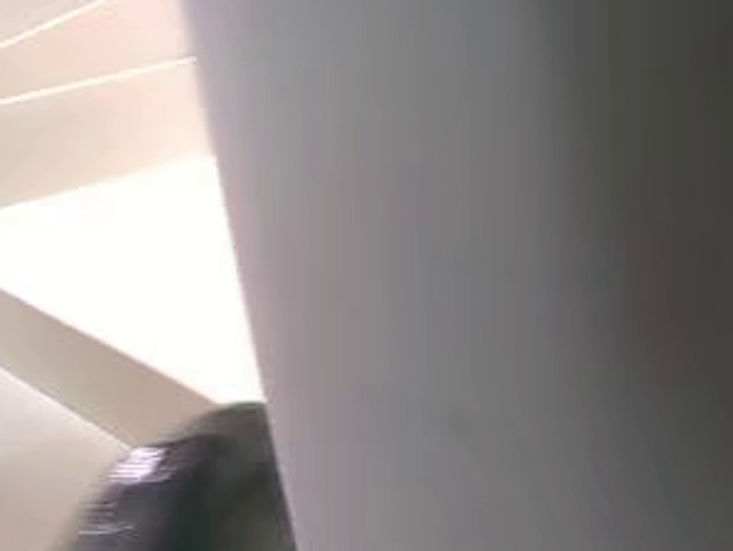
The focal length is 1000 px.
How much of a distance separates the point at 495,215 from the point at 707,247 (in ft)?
0.04

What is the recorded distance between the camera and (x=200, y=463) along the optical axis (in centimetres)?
7.3

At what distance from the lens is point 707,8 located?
0.04 meters

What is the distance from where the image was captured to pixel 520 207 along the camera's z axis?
0.05 metres

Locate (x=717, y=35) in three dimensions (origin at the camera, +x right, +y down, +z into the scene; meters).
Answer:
(0.016, -0.011, 0.043)

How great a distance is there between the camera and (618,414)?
5.2cm

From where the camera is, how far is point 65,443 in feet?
0.61

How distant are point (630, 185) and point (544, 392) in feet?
0.04

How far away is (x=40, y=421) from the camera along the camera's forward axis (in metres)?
0.19

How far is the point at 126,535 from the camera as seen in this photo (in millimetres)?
67

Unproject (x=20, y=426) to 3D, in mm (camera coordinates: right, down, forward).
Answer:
(-66, 29, 192)

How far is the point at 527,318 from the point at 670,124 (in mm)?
13

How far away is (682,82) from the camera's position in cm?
4.5

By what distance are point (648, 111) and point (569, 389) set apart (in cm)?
1.6

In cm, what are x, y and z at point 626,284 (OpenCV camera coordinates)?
(1.3, 0.0, 4.9)

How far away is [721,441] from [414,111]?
0.02 m

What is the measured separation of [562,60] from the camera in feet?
0.15
